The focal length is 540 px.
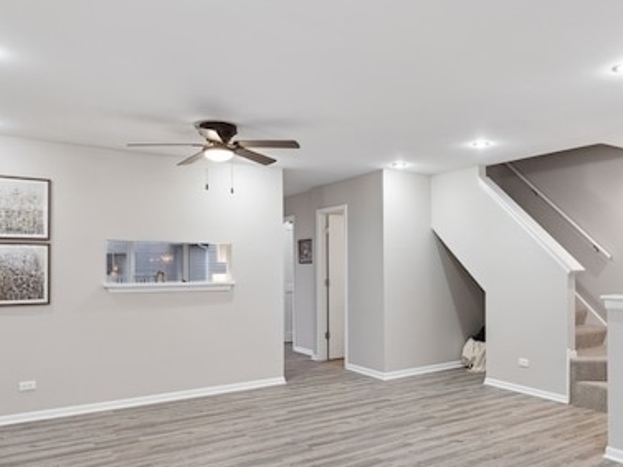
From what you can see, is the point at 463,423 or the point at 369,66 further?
the point at 463,423

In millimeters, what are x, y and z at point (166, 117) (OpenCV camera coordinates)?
(-1099, -892, 4482)

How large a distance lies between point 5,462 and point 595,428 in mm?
4492

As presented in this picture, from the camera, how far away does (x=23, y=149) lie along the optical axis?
5364mm

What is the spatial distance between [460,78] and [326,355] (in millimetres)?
5334

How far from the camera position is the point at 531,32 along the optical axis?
8.67ft

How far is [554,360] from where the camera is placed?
5.14 metres

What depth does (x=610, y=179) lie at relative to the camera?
591cm

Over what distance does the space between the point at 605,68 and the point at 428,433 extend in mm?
2987

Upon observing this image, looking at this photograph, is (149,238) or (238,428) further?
(149,238)

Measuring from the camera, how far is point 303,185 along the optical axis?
7.86 metres

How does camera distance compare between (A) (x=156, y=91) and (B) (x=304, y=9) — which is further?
(A) (x=156, y=91)

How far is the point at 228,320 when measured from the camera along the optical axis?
610 centimetres

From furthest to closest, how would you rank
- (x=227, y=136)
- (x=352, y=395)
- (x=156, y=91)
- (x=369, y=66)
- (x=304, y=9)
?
1. (x=352, y=395)
2. (x=227, y=136)
3. (x=156, y=91)
4. (x=369, y=66)
5. (x=304, y=9)

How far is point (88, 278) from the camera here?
18.1 ft

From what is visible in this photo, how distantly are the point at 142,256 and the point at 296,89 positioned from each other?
2912mm

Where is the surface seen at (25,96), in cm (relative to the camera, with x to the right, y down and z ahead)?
(-190, -92, 406)

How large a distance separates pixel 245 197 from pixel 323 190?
5.91 ft

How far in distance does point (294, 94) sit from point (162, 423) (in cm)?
309

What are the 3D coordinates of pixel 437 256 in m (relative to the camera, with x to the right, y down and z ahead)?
(1.63, 0.30, 6.77)

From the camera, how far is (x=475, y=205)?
6.18 metres

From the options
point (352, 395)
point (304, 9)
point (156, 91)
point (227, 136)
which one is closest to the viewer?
point (304, 9)

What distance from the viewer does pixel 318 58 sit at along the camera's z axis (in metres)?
3.14
